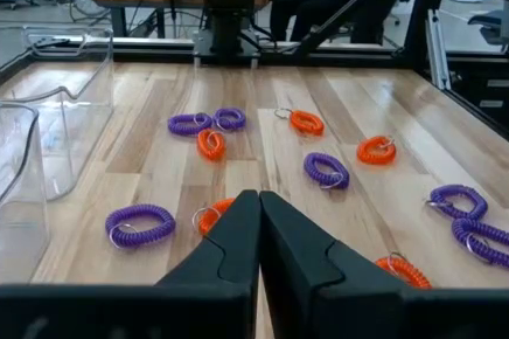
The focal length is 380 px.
Up or down in image to aim the jaws at the purple coil seen at column 129, row 240: down
the orange spring keychain seen at column 375, row 151 fingertip range: 36.0 centimetres
the purple spring keychain seen at column 334, row 180 left/right from fingers: 9.2 centimetres right
lateral gap from the fingertips to the orange coil seen at column 211, row 151: 3.1 centimetres left
the purple spring keychain seen at column 334, row 180 offset from the jaw tips along pointing direction: 24.4 centimetres
the purple coil seen at column 129, row 240 horizontal side vs hand: left
the purple coil seen at column 129, row 240 distance to camera: 29.4 centimetres
